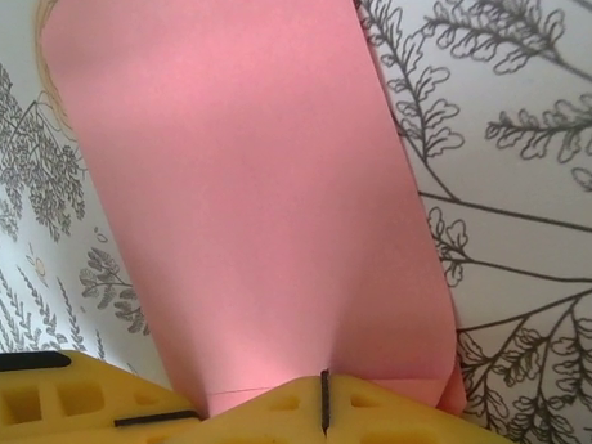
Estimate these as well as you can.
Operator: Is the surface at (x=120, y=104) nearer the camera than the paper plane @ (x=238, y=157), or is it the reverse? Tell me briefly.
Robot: Closer: the paper plane @ (x=238, y=157)
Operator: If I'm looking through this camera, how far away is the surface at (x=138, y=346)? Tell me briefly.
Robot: Roughly 15.3 cm.
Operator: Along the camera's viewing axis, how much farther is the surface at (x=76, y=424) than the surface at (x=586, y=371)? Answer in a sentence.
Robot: The surface at (x=76, y=424) sits 5.4 cm further back.
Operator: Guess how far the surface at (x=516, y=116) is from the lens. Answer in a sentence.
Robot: Its depth is about 6.0 cm.
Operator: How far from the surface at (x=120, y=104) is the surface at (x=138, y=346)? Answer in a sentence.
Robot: My estimate is 7.2 cm.
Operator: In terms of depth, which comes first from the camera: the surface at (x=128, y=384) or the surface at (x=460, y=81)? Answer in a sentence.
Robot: The surface at (x=460, y=81) is in front.
